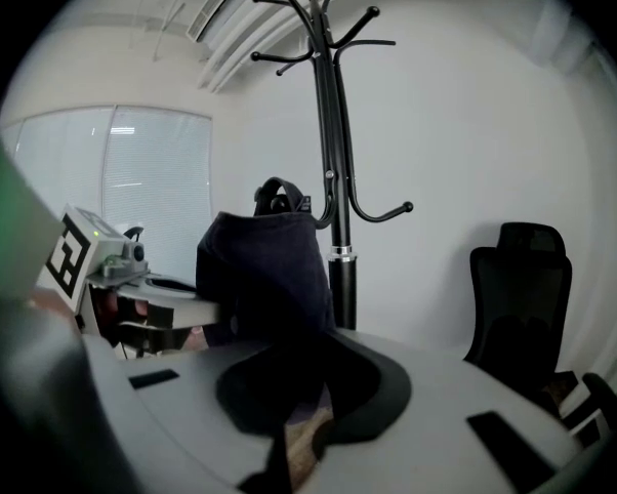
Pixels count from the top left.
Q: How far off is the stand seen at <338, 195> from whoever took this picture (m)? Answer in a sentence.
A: The camera is 0.22 m from the stand seen at <338, 195>.
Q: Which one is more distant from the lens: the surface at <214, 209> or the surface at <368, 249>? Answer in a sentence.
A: My answer is the surface at <214, 209>.
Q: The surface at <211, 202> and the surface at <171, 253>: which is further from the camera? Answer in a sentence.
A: The farther one is the surface at <211, 202>.
